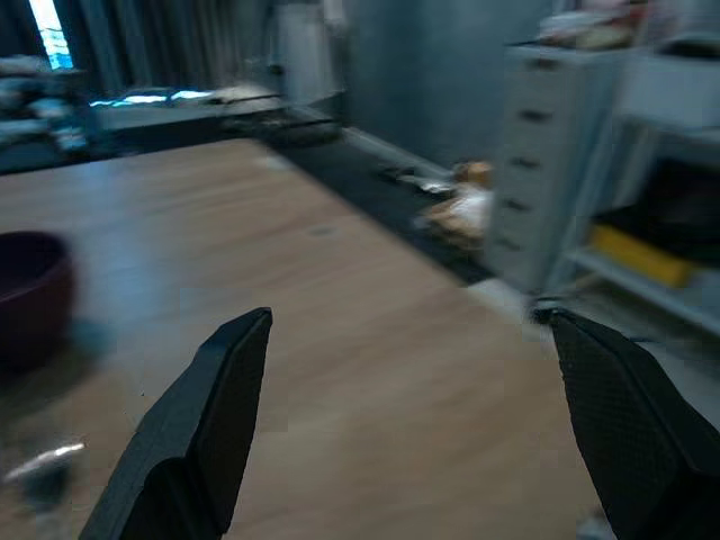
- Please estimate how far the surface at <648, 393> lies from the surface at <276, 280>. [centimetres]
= 33.3
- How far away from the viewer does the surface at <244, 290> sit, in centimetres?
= 37.1
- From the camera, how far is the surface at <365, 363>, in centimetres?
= 29.6
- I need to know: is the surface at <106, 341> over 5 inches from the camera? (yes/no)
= Yes
